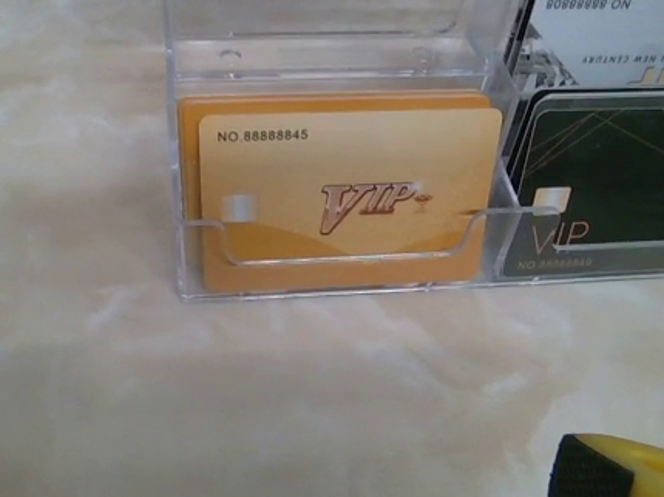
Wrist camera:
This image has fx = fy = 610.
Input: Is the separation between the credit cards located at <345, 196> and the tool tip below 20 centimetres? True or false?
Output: true
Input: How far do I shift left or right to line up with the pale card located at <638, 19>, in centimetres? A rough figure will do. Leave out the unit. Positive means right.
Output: 11
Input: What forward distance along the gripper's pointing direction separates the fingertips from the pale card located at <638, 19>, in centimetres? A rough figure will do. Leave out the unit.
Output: 11
